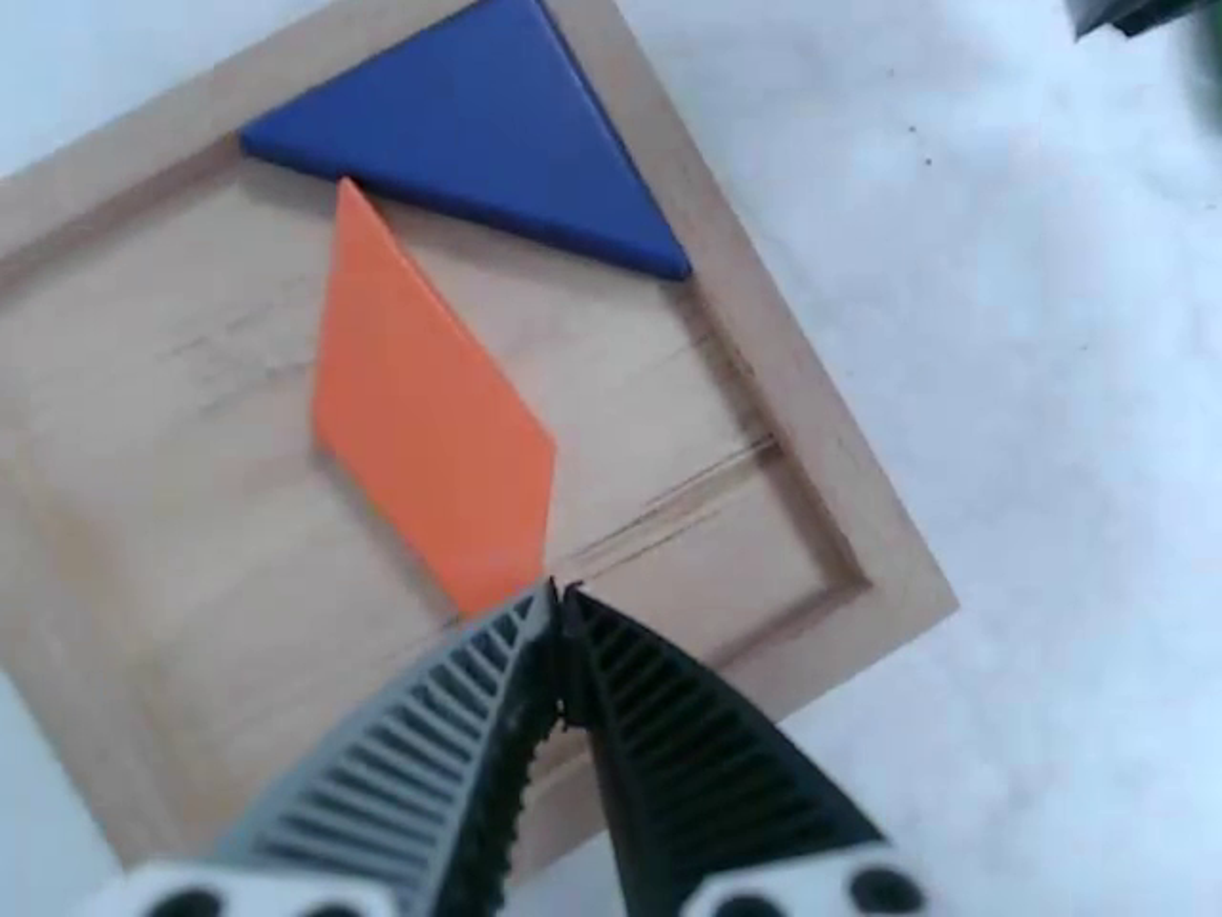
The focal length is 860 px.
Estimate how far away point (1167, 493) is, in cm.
13.8
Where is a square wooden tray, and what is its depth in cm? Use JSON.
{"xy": [804, 432], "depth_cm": 13.1}
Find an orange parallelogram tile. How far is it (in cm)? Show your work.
Pixel: (424, 409)
Opposite edges: (325, 299), (543, 574)
Size in the image = √((543 - 325)² + (574 - 299)²) = 351 px
Physical size ≈ 5.1 cm
Distance = focal length × physical size / size in the image = 860 × 5.1 / 351 = 12.5 cm
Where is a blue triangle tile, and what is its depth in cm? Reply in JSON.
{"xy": [476, 134], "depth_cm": 12.4}
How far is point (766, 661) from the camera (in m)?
0.129
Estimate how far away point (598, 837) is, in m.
0.128
